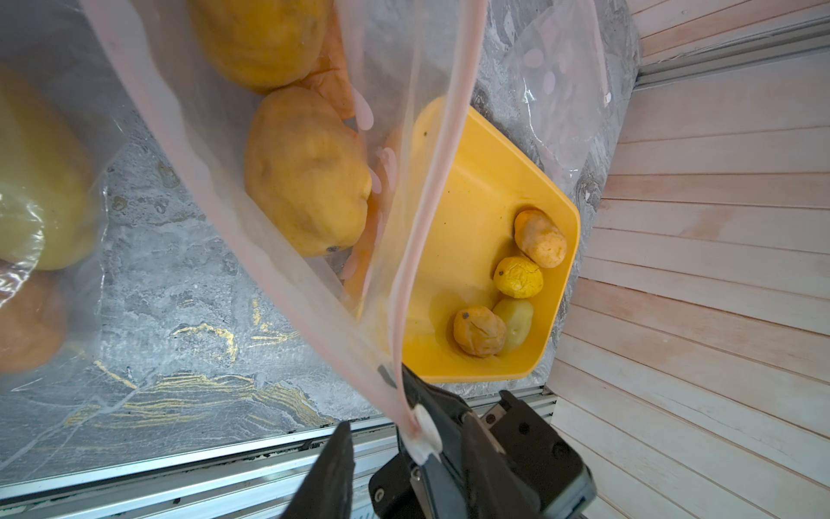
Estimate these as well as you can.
Q1. How far forward along the approach axis does the yellow potato at (307, 170) sit relative to the gripper's fingertips?
A1. 95 mm.

Q2. Say whether the yellow potato at (307, 170) is left of the gripper.
A2. Yes.

Q3. If you want to line up with the yellow tray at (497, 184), is it a left or a right move?
A3. Right.

